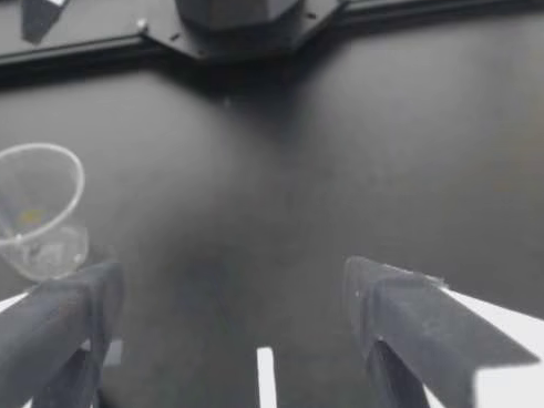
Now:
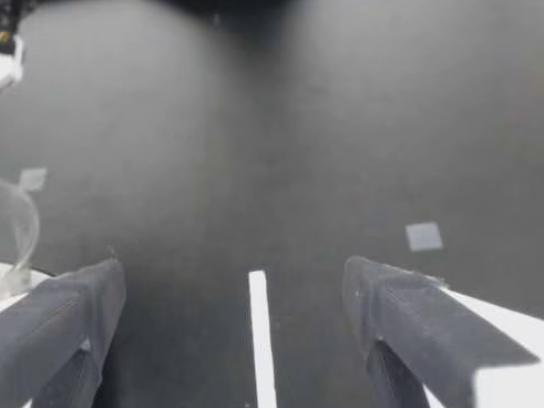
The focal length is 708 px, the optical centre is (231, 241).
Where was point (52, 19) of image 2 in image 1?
[70, 99]
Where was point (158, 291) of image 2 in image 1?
[170, 366]
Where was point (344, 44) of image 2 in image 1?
[347, 128]
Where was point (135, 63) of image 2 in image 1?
[149, 143]
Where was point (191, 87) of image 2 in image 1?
[202, 167]
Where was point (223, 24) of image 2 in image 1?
[232, 107]
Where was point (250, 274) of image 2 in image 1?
[258, 351]
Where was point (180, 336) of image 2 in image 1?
out of view
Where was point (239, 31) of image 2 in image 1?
[248, 114]
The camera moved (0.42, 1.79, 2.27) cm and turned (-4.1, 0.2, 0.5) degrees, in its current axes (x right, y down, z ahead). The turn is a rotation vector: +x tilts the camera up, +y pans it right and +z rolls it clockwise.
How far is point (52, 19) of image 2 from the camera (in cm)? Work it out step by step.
In image 1: (70, 99)
Lens distortion: small
Corrected for the turn = (70, 99) rotated by (4.1, -0.2, -0.5) degrees = (63, 47)
Parallax in y = 47 - 19 = 28 px
Pixels from centre = 47 - 241 = -194 px
Depth = (focal length · move down - pixels from centre · move ahead) / parallax = (708 · 1.79 - (-194) · 2.27) / 28 = (1267.32 - (-440.38)) / 28 = 1707.7 / 28 = 61.0 cm
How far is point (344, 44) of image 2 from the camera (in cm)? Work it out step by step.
In image 1: (347, 128)
Lens distortion: small
Corrected for the turn = (347, 128) rotated by (4.1, -0.2, -0.5) degrees = (345, 74)
Parallax in y = 74 - 44 = 30 px
Pixels from centre = 74 - 241 = -167 px
Depth = (focal length · move down - pixels from centre · move ahead) / parallax = (708 · 1.79 - (-167) · 2.27) / 30 = (1267.32 - (-379.09)) / 30 = 1646.41 / 30 = 54.9 cm
